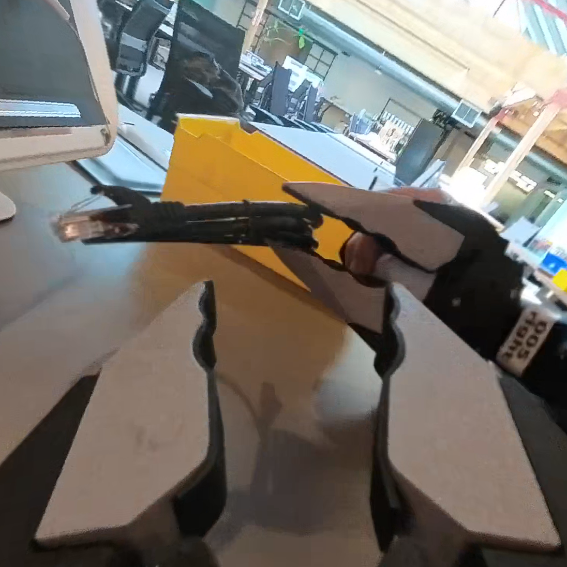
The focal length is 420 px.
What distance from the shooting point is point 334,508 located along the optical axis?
0.783 feet

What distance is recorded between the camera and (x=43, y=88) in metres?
0.281

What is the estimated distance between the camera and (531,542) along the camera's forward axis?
0.056m

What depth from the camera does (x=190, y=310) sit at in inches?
4.51

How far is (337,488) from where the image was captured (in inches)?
9.95

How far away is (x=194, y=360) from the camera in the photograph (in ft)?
0.314

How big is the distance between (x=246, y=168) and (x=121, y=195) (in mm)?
330

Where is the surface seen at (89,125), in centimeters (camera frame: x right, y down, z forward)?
(-14.0, -11.2, 32.4)

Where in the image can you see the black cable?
(213, 221)

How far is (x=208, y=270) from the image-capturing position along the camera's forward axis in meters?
0.428

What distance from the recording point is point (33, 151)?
24.4cm

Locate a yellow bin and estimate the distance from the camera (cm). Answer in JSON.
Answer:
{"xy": [229, 175], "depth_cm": 46.2}

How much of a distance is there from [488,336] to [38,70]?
0.318 m

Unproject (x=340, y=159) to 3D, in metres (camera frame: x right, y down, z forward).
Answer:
(0.350, -0.720, 2.565)

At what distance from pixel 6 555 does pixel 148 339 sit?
5.3 centimetres
